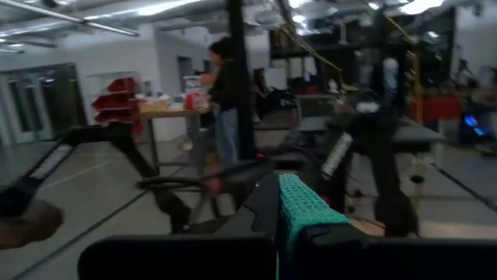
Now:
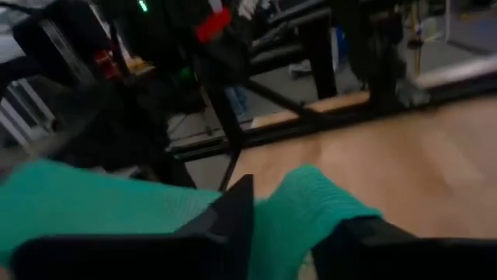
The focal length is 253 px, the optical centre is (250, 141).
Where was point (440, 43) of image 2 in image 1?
[435, 171]
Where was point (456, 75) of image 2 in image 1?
[460, 238]
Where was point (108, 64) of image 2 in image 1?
moved
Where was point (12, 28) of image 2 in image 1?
moved
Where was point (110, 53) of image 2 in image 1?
moved
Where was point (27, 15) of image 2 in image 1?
moved
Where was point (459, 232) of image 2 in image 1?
out of view
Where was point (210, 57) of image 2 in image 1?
hidden
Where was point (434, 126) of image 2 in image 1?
out of view
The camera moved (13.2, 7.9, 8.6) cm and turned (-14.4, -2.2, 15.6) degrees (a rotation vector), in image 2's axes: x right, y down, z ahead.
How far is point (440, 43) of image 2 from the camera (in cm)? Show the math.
Match in image 1: (435, 171)
Lens distortion: small
Without the rotation = (435, 171) rotated by (14.4, 2.2, -15.6) degrees = (448, 52)
Parallax in y = 52 - 43 = 9 px, too small to triangulate
Estimated depth ≈ 301.1 cm
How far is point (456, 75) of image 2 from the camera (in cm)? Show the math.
Match in image 1: (460, 238)
Lens distortion: small
Without the rotation = (460, 238) rotated by (14.4, 2.2, -15.6) degrees = (479, 113)
Parallax in y = 113 - 75 = 38 px
Pixels from centre = 113 - 141 = -28 px
Depth = (focal length * move down - pixels from centre * move ahead) / parallax = (253 * 7.9 - (-28) * 8.6) / 38 = (1998.7 - (-240.8)) / 38 = 2239.5 / 38 = 58.9 cm
